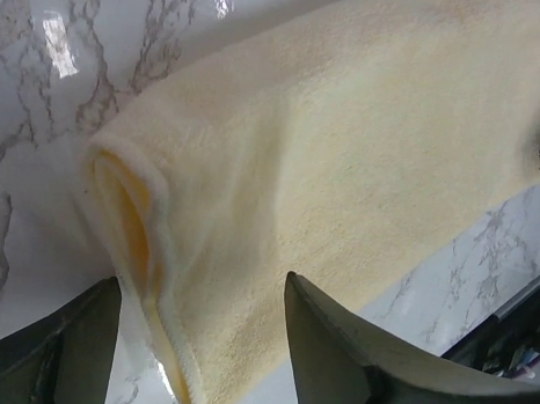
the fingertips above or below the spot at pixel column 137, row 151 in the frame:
below
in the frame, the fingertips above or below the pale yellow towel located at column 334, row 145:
below
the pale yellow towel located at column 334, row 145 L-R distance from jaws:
right 4.5 centimetres
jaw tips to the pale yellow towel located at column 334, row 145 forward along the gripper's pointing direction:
3.6 centimetres
